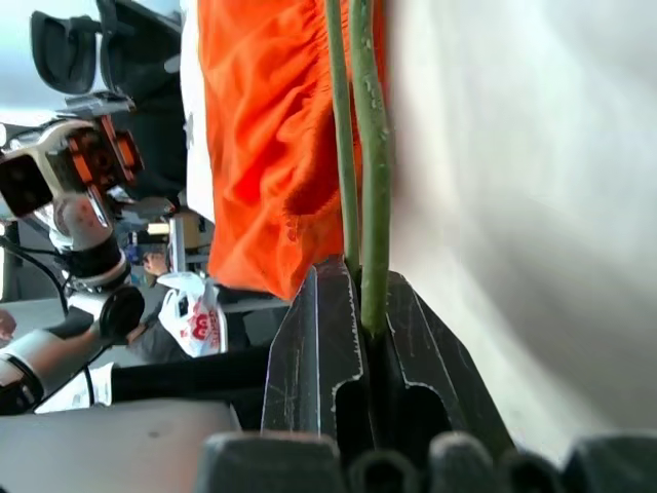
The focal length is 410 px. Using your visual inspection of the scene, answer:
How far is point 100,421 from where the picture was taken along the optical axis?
0.321m

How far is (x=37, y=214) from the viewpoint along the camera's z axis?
348 mm

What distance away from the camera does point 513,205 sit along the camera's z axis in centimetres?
10.9

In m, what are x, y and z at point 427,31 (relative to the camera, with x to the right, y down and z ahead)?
(0.037, -0.074, 0.139)

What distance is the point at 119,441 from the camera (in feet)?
0.997

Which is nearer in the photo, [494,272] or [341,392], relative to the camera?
[341,392]

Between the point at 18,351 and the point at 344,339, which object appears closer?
the point at 344,339

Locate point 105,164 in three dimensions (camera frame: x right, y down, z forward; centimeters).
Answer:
(-18.9, -7.0, 35.3)

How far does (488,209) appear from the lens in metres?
0.119

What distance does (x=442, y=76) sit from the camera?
133 millimetres

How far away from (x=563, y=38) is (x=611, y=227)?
0.147 feet

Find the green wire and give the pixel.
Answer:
(369, 155)

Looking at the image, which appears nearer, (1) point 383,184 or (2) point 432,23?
(1) point 383,184

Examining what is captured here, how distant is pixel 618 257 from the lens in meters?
0.085

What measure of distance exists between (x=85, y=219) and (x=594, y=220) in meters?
0.401

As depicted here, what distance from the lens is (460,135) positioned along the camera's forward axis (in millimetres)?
128

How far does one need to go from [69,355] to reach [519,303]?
43.2 centimetres

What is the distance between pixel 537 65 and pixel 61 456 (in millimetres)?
361
